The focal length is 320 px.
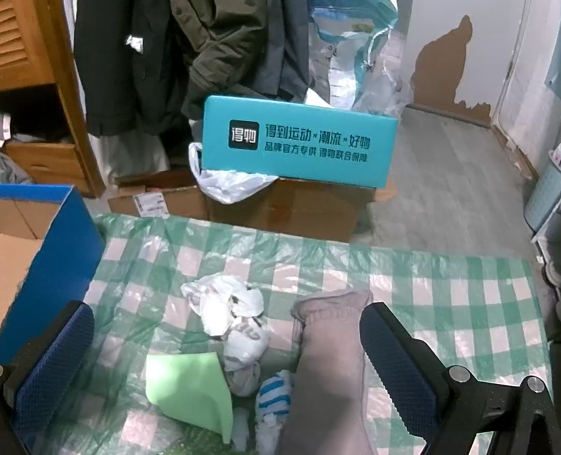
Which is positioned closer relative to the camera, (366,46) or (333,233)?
(366,46)

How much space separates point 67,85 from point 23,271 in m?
0.56

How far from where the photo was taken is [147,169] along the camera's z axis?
85.3 cm

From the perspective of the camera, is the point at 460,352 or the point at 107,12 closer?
the point at 460,352

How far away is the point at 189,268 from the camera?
1.207 ft

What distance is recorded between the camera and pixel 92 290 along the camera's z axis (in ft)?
1.09

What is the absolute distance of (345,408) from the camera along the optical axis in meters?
0.24

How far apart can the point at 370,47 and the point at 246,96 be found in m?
0.23

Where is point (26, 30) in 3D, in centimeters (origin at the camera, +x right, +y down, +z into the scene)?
(-58.7, -48.0, 46.9)

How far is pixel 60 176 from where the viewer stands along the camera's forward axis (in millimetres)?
834

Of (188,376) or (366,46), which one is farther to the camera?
(366,46)

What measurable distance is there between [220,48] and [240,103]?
0.329 ft

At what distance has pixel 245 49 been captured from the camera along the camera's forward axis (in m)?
0.46

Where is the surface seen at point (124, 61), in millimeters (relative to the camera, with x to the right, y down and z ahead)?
(-295, -328, 510)

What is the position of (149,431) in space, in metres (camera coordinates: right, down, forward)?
(-0.117, 0.201, 0.243)

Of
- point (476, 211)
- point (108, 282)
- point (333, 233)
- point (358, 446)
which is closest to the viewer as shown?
point (358, 446)

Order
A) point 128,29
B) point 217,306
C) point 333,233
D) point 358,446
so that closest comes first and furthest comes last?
point 358,446
point 217,306
point 128,29
point 333,233

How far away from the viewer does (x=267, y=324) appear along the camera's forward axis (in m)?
0.34

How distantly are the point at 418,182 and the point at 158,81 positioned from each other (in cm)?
96.1

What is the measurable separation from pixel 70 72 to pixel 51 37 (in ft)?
0.40

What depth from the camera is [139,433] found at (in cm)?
23.9

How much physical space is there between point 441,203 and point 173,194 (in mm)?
906

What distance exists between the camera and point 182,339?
1.033ft
